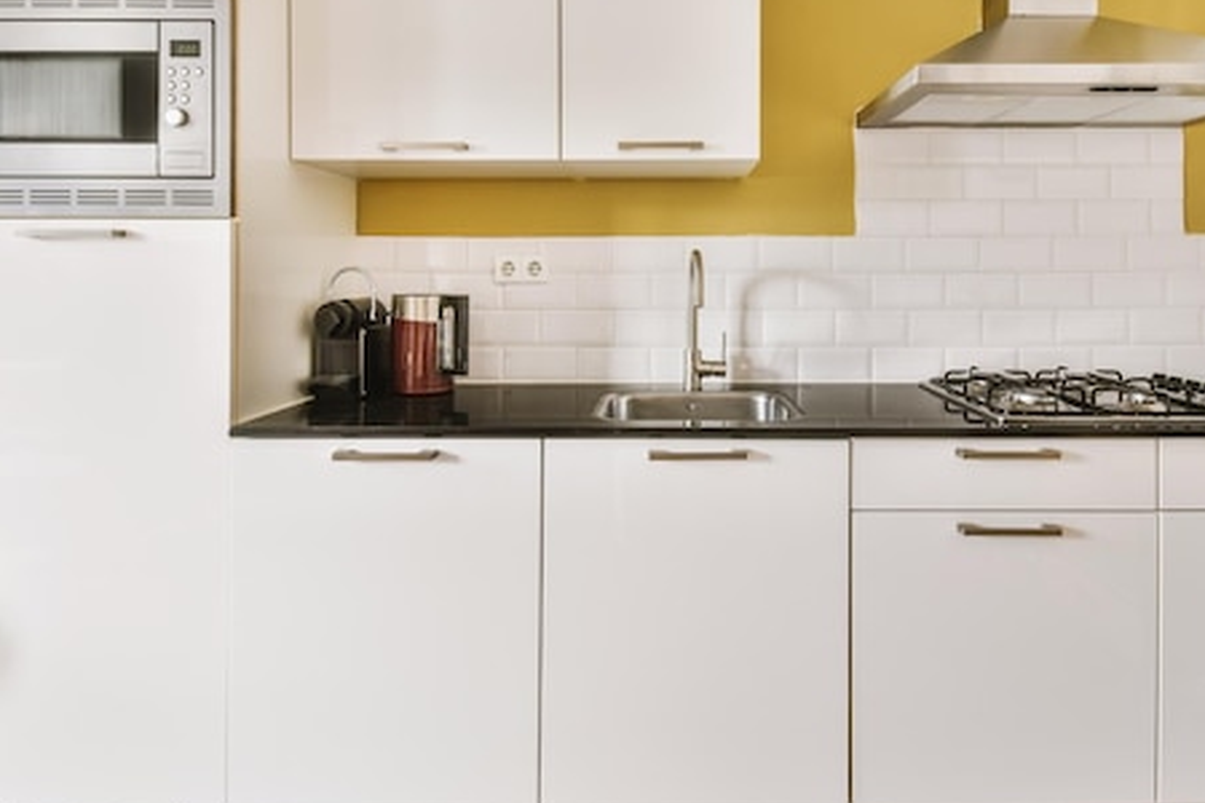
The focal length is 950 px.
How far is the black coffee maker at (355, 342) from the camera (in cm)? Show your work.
Endpoints: (351, 265), (351, 399)
True size ≈ 35.1 cm
Size in the image = 399 − 265 = 134 px
Distance from the camera = focal length × true size / size in the image = 950 × 35.1 / 134 = 248.8 cm
